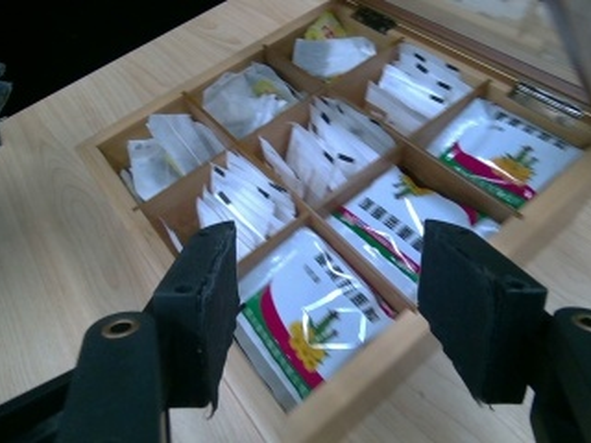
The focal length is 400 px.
Query: What depth would a depth sensor at the camera report for the green-and-red sachet at pixel (311, 309)?
A: 34.2 centimetres
B: 18.2 centimetres
Result: B
Query: how far away is the box at pixel (348, 392) from the green-and-red sachet at pixel (311, 309)
A: 8.7 centimetres
B: 4.1 centimetres
Result: B
Query: What distance is the box at pixel (348, 392) from the camera at?
A: 76.6 centimetres
B: 26.2 centimetres
C: 15.3 centimetres
D: 44.8 centimetres
Result: C
Query: Compute the depth of the spot at (270, 263) in camera coordinates.
A: 12.1 centimetres
B: 32.9 centimetres
C: 54.2 centimetres
D: 19.9 centimetres
Result: D
